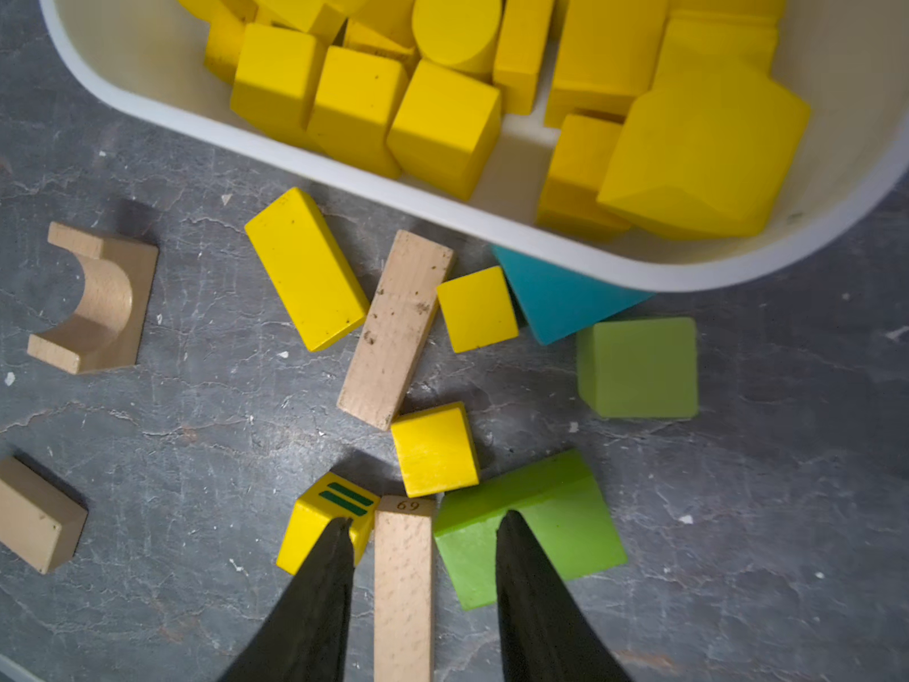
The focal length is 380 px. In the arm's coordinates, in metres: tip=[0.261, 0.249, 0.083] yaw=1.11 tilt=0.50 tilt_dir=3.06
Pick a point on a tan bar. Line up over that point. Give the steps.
Tan bar: pixel (403, 579)
Where the gripper would land: (451, 466)
Offset right in the picture ≈ -0.020 m
Offset up in the picture ≈ -0.048 m
Picture right, in the arm's axes = (cos(yaw), sin(yaw)) = (cos(1.11), sin(1.11)) = (0.445, 0.896)
Picture up, in the arm's axes = (-sin(yaw), cos(yaw)) = (-0.896, 0.445)
Move = offset right * picture right + offset up * picture up = -0.020 * (0.445, 0.896) + (-0.048) * (-0.896, 0.445) = (0.034, -0.039) m
Goal = tip + move = (0.261, 0.249) + (0.034, -0.039) = (0.295, 0.210) m
Distance to move = sqrt(0.034^2 + (-0.039)^2) = 0.052 m
Lined up before moving (within 0.02 m)? 0.052 >= 0.02, so no
